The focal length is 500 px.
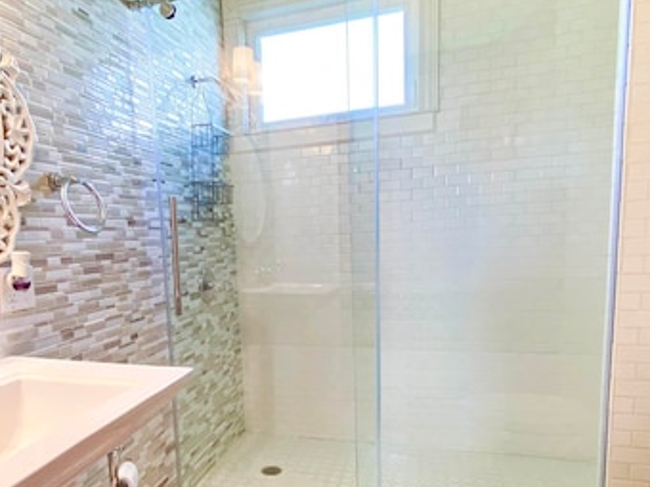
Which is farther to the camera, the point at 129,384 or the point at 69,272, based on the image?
the point at 69,272

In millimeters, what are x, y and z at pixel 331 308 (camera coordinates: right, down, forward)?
(19, 343, 2503)

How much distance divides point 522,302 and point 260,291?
4.13 feet

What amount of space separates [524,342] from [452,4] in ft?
5.14

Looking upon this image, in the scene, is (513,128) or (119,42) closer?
(119,42)

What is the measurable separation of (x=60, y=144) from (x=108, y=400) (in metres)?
0.81

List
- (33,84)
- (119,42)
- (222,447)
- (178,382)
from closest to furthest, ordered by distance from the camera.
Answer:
(178,382)
(33,84)
(119,42)
(222,447)

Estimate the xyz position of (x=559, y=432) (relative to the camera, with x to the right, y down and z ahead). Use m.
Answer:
(1.05, 0.88, 2.33)

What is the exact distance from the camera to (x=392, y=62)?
2.49 m

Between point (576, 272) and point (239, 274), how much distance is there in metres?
1.56

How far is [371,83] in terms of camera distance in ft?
7.89

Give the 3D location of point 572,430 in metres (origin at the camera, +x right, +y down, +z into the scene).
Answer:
(1.10, 0.86, 2.30)

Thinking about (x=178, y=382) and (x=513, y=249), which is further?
(x=513, y=249)

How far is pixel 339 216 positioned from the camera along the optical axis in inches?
99.1

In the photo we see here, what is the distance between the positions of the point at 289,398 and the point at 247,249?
822mm

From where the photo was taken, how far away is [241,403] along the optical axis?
8.31 feet

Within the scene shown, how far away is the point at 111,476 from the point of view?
4.20 feet

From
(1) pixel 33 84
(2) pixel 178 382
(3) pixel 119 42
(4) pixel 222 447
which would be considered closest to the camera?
(2) pixel 178 382

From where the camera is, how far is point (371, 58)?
239 cm

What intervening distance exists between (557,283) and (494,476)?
91cm

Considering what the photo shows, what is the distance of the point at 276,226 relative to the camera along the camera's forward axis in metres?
2.57

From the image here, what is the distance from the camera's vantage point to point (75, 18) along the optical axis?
151cm

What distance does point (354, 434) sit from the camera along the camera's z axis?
95.5 inches
